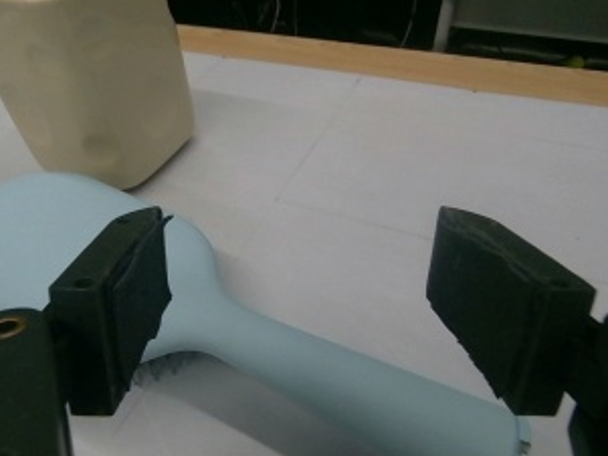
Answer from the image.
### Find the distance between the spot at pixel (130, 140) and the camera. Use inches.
8.7 inches

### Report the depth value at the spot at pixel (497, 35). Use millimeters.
1571 millimeters

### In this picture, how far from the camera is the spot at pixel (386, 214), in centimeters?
22.5 centimeters

